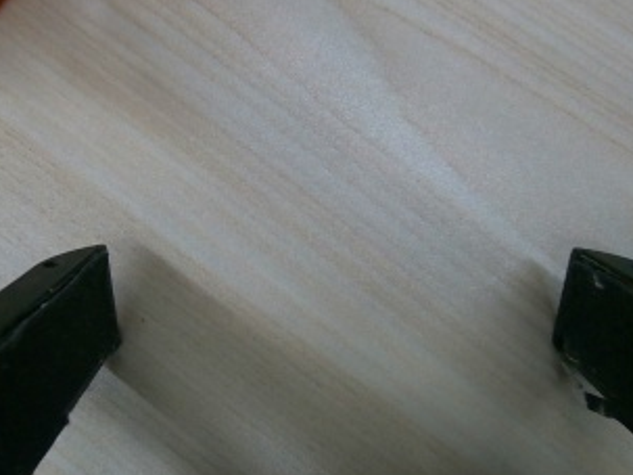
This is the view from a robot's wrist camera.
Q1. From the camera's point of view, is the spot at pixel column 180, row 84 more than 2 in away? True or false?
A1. true

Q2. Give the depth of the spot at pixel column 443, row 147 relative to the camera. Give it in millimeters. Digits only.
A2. 104

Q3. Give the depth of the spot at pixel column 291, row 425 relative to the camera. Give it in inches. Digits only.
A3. 3.8

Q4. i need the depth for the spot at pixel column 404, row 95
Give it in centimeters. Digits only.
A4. 10.5

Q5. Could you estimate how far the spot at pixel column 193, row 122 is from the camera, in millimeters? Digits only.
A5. 102

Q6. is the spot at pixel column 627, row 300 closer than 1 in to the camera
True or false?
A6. false

